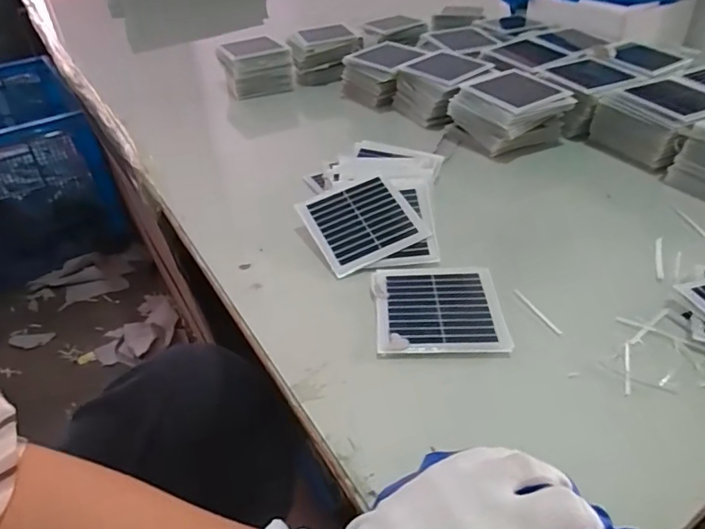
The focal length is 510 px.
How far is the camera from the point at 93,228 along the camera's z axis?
1729 millimetres

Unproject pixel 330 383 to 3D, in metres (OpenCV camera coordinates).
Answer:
(-0.015, 0.082, 0.349)

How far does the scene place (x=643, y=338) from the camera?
37.0 cm

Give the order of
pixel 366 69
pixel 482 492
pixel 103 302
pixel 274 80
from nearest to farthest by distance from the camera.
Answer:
1. pixel 482 492
2. pixel 366 69
3. pixel 274 80
4. pixel 103 302

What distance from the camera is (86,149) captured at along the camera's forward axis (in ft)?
5.354

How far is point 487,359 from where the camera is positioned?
35.8 centimetres

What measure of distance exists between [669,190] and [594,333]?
257 millimetres

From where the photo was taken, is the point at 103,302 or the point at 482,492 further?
the point at 103,302

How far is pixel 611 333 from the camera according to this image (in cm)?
37.4

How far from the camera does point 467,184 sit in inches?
23.22

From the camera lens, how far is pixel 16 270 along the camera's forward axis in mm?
1691

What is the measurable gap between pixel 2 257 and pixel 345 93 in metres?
1.442

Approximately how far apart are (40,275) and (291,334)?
5.480 ft

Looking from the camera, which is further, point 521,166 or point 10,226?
point 10,226

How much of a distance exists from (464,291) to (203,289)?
0.402 meters

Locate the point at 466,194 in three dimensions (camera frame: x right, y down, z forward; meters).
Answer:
(0.130, -0.079, 0.580)

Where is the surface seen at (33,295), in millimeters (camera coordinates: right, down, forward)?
(-1038, 100, 1653)

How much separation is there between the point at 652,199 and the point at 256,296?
41.0 centimetres

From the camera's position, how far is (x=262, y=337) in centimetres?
39.0

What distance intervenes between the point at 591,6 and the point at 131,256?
1.573 metres

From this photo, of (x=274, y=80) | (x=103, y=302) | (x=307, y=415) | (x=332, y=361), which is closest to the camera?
(x=307, y=415)

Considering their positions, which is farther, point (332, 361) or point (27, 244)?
point (27, 244)

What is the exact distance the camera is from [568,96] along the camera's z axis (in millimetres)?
584
